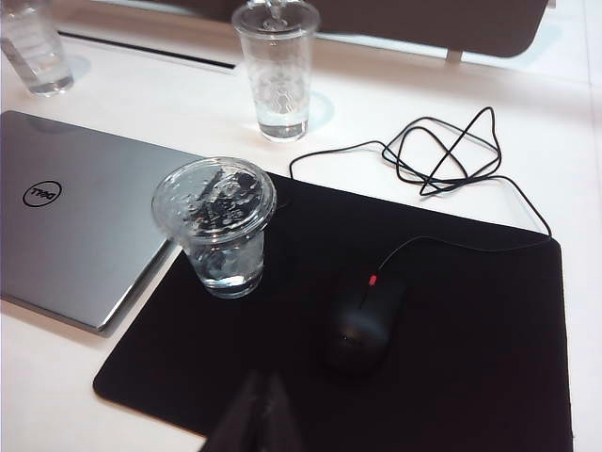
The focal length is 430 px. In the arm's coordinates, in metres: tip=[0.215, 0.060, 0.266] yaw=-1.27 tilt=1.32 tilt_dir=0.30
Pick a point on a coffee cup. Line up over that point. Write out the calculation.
Coffee cup: pixel (218, 231)
Spot straight below the gripper: below the image
Error right in the image ≈ -0.058 m
Error up in the image ≈ 0.176 m
Image right, in the arm's axes = (cos(yaw), sin(yaw)) = (cos(-1.27), sin(-1.27)) = (0.296, -0.955)
Image up, in the arm's axes = (-sin(yaw), cos(yaw)) = (0.955, 0.296)
Move = error right × image right + error up × image up = -0.058 × (0.296, -0.955) + 0.176 × (0.955, 0.296) = (0.151, 0.107) m
New position = tip + move = (0.215, 0.060) + (0.151, 0.107) = (0.366, 0.167) m
Distance to move = √(0.151² + 0.107²) = 0.185 m
Already lined up (within 0.02 m)? 0.185 ≥ 0.02, so no
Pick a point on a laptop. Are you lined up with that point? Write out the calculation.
Laptop: pixel (76, 217)
Spot straight below the gripper: below the image
Error right in the image ≈ -0.235 m
Error up in the image ≈ 0.275 m
Image right, in the arm's axes = (cos(yaw), sin(yaw)) = (cos(-1.27), sin(-1.27)) = (0.296, -0.955)
Image up, in the arm's axes = (-sin(yaw), cos(yaw)) = (0.955, 0.296)
Move = error right × image right + error up × image up = -0.235 × (0.296, -0.955) + 0.275 × (0.955, 0.296) = (0.193, 0.306) m
New position = tip + move = (0.215, 0.060) + (0.193, 0.306) = (0.408, 0.366) m
Distance to move = √(0.193² + 0.306²) = 0.362 m
Lined up (within 0.02 m)? 0.362 ≥ 0.02, so no
